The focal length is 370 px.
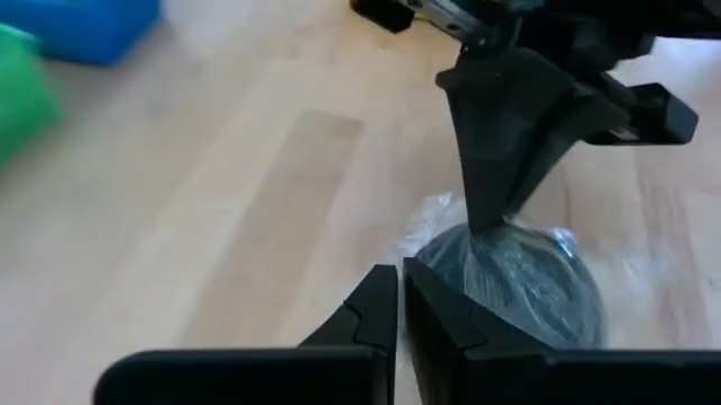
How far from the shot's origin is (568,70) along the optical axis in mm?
147

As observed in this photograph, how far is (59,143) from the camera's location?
0.250 meters

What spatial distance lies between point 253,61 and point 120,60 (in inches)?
4.36

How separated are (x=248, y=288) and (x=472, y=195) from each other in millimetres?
124

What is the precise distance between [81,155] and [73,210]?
0.153 feet

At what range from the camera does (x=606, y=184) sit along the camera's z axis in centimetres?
23.9

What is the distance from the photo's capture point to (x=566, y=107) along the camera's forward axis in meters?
0.146

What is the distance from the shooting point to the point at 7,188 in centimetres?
22.8

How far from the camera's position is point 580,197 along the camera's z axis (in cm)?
23.3

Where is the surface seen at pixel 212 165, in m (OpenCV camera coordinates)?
(-0.098, -0.025, 0.242)

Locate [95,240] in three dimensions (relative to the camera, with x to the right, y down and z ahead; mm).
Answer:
(-152, 22, 208)

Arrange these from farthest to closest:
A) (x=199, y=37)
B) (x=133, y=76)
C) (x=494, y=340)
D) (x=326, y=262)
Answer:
(x=199, y=37) > (x=133, y=76) > (x=326, y=262) > (x=494, y=340)

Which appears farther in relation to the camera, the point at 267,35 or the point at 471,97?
the point at 267,35

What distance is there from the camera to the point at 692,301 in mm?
194

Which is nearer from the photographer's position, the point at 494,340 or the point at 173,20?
the point at 494,340

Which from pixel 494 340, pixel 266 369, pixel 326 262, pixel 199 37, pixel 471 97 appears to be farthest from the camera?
pixel 199 37

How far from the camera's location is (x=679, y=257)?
0.685 ft

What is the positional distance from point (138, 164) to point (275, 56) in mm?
142

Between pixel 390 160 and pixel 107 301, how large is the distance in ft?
0.595

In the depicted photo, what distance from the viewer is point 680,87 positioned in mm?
299

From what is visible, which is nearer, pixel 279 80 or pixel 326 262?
pixel 326 262

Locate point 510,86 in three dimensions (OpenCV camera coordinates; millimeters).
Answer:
(58, -45, 141)
